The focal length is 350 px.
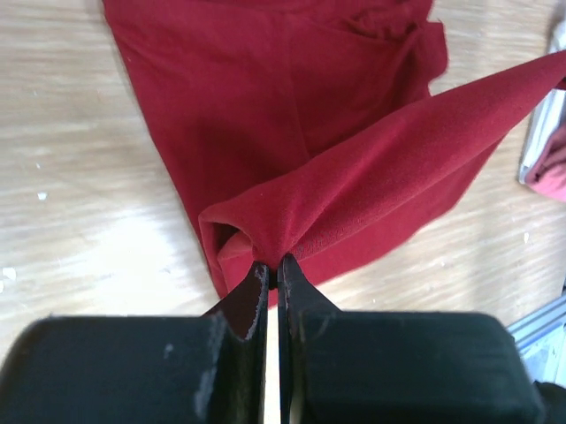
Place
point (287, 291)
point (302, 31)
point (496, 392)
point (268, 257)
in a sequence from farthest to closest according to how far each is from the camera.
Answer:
point (302, 31) → point (268, 257) → point (287, 291) → point (496, 392)

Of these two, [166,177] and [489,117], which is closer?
[489,117]

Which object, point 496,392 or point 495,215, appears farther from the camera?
point 495,215

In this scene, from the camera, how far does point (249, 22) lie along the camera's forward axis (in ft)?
0.782

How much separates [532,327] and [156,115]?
27.23 inches

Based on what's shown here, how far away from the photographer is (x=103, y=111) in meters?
0.214

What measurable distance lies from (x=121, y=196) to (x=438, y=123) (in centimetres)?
20.0

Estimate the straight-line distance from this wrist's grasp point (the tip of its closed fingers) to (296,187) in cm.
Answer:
3.2

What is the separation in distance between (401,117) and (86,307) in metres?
0.236

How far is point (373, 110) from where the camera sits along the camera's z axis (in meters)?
0.310

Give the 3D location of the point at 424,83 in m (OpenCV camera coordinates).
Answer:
(0.130, -0.121, 0.321)

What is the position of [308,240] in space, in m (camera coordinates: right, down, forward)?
(0.011, 0.012, 0.160)

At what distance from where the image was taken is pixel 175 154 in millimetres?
240

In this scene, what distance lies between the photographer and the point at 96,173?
8.69 inches

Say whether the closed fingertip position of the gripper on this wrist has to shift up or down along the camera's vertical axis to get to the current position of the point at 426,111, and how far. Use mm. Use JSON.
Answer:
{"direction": "up", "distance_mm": 73}

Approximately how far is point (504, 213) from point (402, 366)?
52.4cm

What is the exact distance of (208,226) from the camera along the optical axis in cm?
24.3

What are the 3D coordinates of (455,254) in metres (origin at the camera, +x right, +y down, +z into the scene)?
(0.216, 0.052, 0.436)

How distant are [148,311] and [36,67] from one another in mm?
173

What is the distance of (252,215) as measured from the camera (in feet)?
0.477

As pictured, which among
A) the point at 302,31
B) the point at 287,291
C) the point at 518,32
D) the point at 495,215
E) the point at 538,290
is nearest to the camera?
the point at 287,291

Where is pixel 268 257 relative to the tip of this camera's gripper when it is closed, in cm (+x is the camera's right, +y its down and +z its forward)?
(-0.2, -0.2, -1.8)

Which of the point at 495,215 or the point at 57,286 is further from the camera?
the point at 495,215

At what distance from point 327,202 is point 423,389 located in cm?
13.3

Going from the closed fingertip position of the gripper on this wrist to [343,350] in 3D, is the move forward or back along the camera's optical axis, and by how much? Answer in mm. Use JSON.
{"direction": "back", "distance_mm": 118}

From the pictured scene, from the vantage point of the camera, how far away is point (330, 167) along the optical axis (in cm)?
16.4

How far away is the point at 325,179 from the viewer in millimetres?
160
